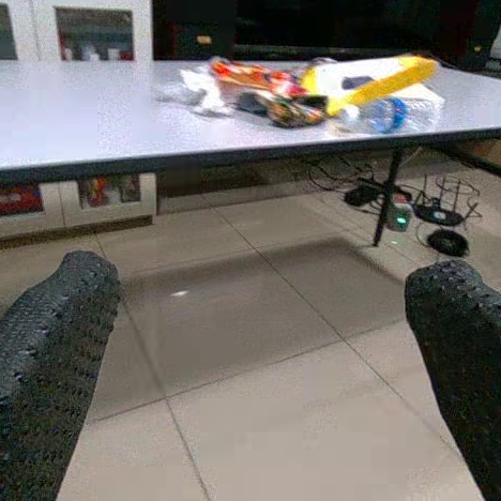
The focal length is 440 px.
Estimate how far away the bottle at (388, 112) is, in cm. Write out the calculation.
Actual span ~ 5.1 cm
Opposite edges: (388, 97), (388, 133)
Span in the image = 133 - 97 = 36 px
Depth = focal length * actual span / span in the image = 440 * 5.1 / 36 = 62.3 cm
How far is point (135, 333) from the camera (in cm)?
118.9
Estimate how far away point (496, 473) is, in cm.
7.3
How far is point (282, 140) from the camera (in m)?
0.561
